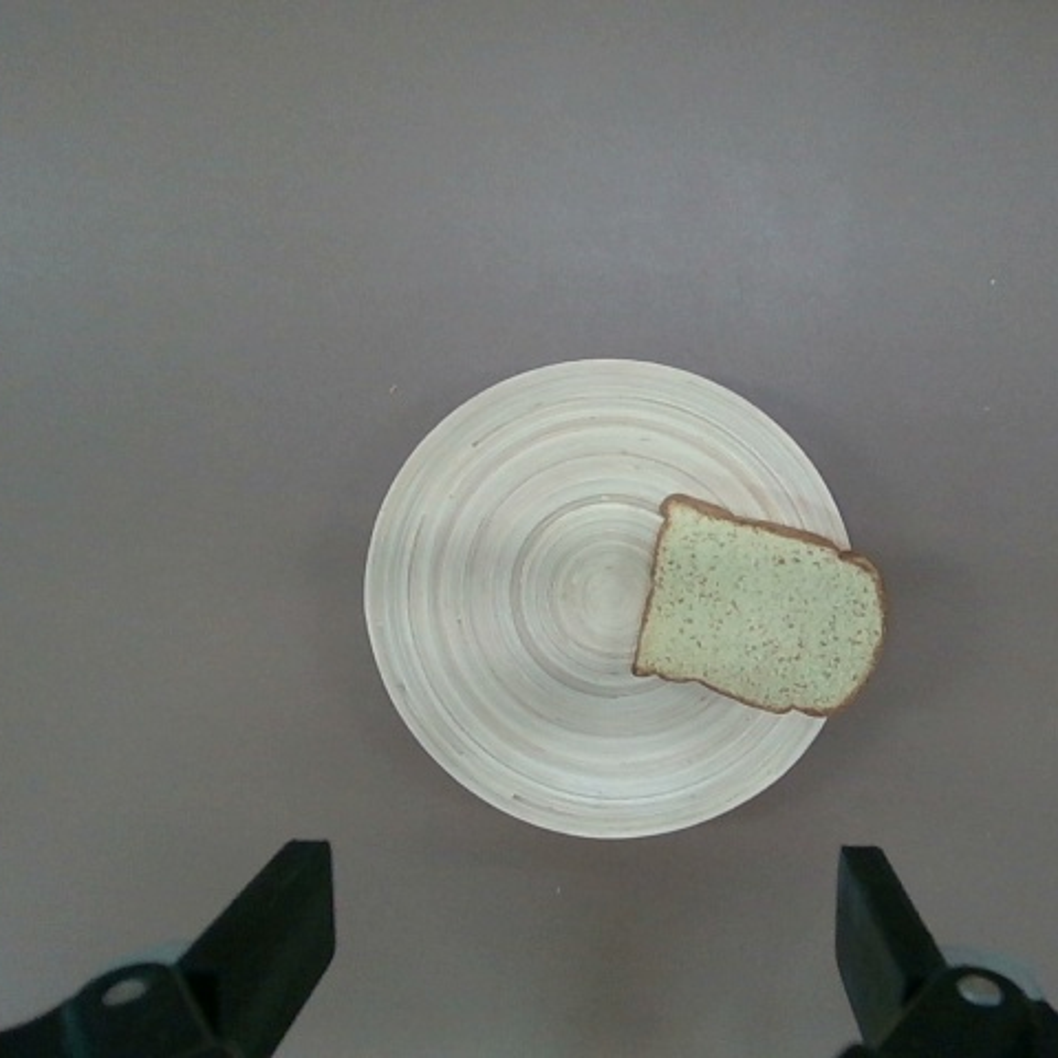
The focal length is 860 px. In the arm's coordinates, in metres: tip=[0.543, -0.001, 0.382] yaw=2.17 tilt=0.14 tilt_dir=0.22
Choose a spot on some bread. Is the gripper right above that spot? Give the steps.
Bread: pixel (765, 616)
Where the gripper would land: (658, 507)
Offset right in the picture ≈ 0.064 m
Offset up in the picture ≈ -0.058 m
Picture right, in the arm's axes = (cos(yaw), sin(yaw)) = (cos(2.17), sin(2.17)) = (-0.564, 0.826)
Picture up, in the arm's axes = (-sin(yaw), cos(yaw)) = (-0.826, -0.564)
Move = offset right * picture right + offset up * picture up = 0.064 * (-0.564, 0.826) + (-0.058) * (-0.826, -0.564) = (0.012, 0.086) m
New position = tip + move = (0.543, -0.001) + (0.012, 0.086) = (0.555, 0.085) m
Distance to move = sqrt(0.012^2 + 0.086^2) = 0.087 m
Lined up (within 0.02 m)? 0.087 >= 0.02, so no
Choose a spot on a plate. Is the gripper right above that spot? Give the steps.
Plate: pixel (516, 519)
Where the gripper would land: (658, 507)
Offset right in the picture ≈ -0.089 m
Offset up in the picture ≈ -0.006 m
Picture right, in the arm's axes = (cos(yaw), sin(yaw)) = (cos(2.17), sin(2.17)) = (-0.564, 0.826)
Picture up, in the arm's axes = (-sin(yaw), cos(yaw)) = (-0.826, -0.564)
Move = offset right * picture right + offset up * picture up = -0.089 * (-0.564, 0.826) + (-0.006) * (-0.826, -0.564) = (0.055, -0.070) m
New position = tip + move = (0.543, -0.001) + (0.055, -0.070) = (0.598, -0.071) m
Distance to move = sqrt(0.055^2 + (-0.070)^2) = 0.089 m
Lined up (within 0.02 m)? 0.089 >= 0.02, so no
